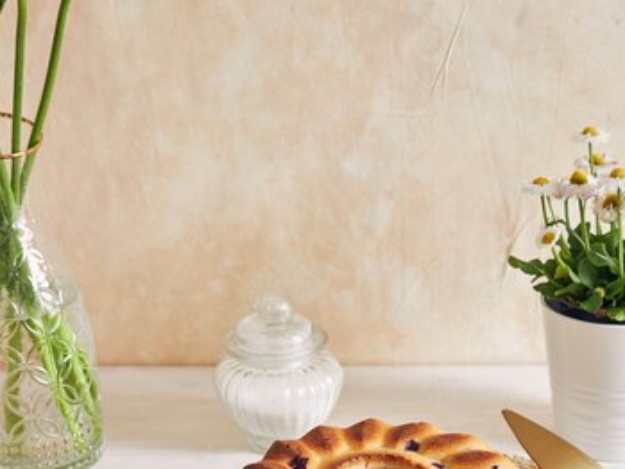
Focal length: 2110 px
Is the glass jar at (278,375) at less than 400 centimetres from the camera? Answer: Yes.
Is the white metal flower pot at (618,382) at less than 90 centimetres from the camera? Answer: No.
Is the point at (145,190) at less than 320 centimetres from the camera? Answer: Yes.
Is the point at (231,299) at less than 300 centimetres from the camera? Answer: Yes.
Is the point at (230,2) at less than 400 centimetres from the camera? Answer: Yes.
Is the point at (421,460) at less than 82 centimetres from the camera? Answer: No.
